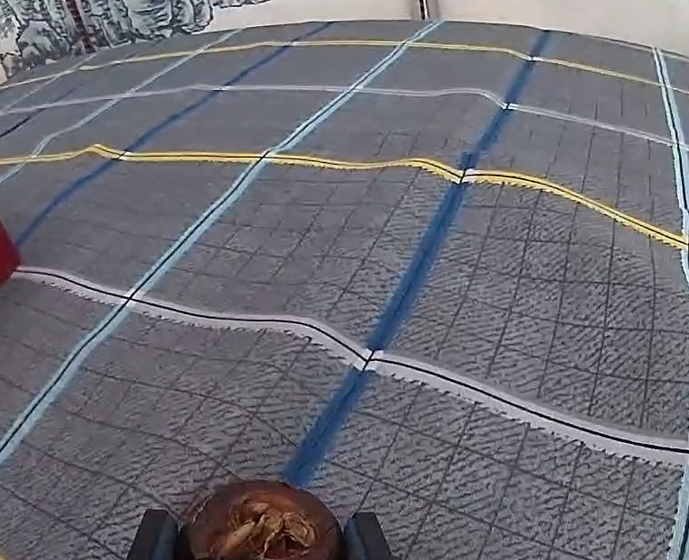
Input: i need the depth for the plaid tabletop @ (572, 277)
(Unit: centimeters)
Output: 18.8cm
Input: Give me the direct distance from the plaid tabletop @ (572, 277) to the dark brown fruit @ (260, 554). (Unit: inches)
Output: 5.7in
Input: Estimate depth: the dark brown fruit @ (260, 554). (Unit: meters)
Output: 0.101m
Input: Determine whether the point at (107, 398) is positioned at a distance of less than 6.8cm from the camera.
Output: no
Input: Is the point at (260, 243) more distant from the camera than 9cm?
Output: yes
